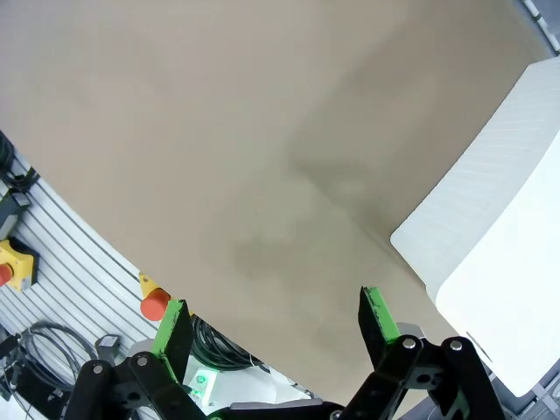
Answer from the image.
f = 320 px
Question: What's the distance to point (422, 155) from the camera position?
Answer: 29.2 centimetres

Question: What's the distance to point (328, 213) from the camera position?
Answer: 32.0 centimetres

Question: What's the distance to point (401, 96) from the camera position?
Answer: 28.1 centimetres

